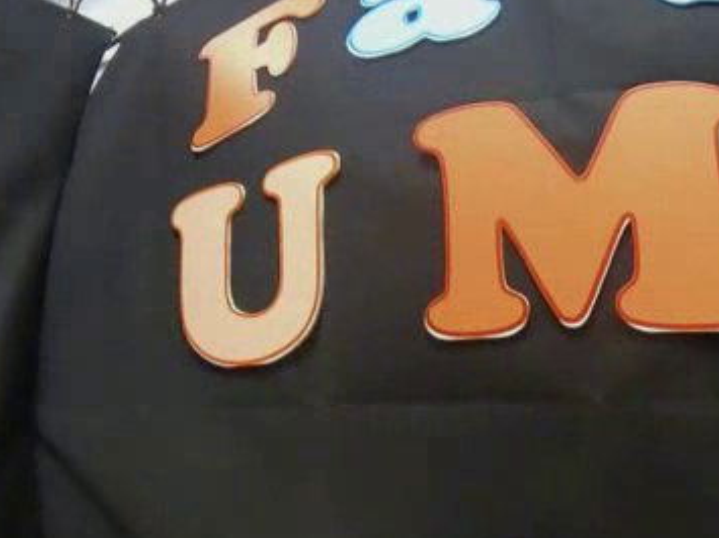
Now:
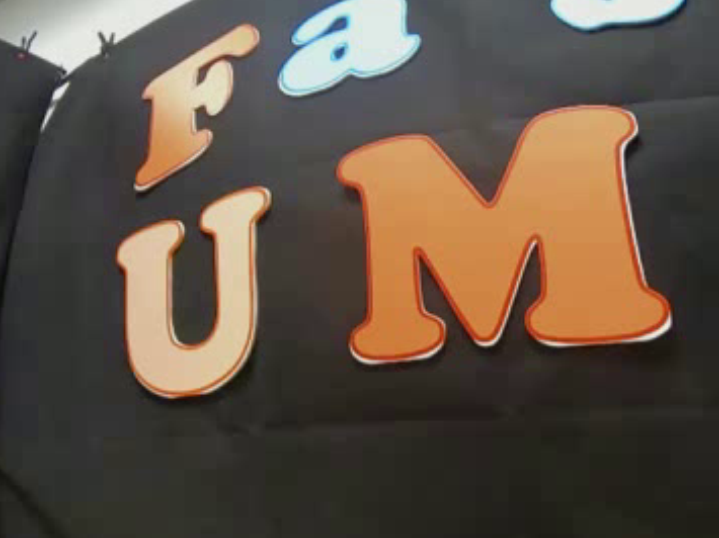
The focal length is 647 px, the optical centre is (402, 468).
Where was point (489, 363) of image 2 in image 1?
[574, 345]
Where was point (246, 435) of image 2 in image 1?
[308, 409]
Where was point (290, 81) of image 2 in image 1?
[360, 43]
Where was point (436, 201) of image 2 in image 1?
[522, 172]
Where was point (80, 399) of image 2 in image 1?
[130, 367]
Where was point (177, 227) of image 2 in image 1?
[237, 190]
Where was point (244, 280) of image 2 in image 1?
[310, 246]
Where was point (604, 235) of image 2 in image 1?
[702, 217]
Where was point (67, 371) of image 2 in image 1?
[117, 337]
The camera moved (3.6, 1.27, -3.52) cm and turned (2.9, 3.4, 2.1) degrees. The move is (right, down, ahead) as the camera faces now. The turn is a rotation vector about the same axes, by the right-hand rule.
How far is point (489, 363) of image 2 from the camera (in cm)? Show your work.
Same point in image 1: (574, 345)
Lens distortion: too large to triangulate
Estimated depth ≈ 63.1 cm
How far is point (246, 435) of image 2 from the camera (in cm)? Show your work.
Same point in image 1: (308, 409)
Lens distortion: too large to triangulate
Estimated depth ≈ 75.7 cm
